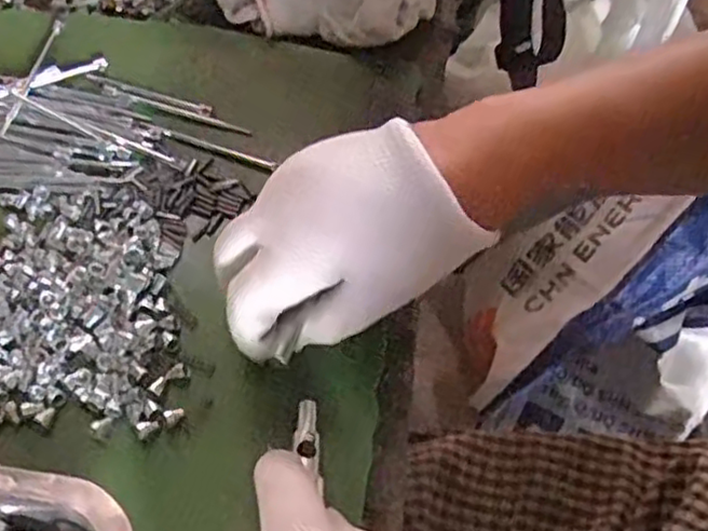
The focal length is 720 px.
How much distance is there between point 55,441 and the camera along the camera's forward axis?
0.299 meters

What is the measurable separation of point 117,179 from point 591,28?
464 millimetres

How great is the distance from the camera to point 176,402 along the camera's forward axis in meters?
0.311

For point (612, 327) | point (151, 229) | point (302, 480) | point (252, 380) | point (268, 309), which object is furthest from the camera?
point (612, 327)

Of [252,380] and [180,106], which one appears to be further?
[180,106]

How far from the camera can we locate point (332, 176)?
275 millimetres

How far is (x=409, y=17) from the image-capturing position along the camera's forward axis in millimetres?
409

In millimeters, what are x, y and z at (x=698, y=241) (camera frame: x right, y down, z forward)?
(231, -17, 500)

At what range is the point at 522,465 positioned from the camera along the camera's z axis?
1.413 feet

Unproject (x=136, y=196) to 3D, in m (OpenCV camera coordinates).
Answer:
(-0.112, -0.035, 0.361)

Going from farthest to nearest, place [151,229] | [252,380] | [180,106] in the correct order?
[180,106] > [151,229] > [252,380]

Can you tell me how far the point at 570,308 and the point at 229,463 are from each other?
0.313m

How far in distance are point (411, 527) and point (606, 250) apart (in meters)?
0.255

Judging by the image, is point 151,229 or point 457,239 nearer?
point 457,239

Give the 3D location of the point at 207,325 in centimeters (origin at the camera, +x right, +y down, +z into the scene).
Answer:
(-6.8, 2.8, 33.2)

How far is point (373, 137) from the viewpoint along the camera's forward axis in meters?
0.287

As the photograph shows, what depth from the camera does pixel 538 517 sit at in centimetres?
41.3

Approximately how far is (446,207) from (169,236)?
0.488 ft

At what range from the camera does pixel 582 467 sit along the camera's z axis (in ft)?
1.406

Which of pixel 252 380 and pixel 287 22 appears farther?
pixel 287 22

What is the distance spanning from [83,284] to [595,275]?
0.360 m

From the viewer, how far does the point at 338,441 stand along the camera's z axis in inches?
12.00

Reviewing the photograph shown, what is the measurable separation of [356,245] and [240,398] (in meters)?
0.091
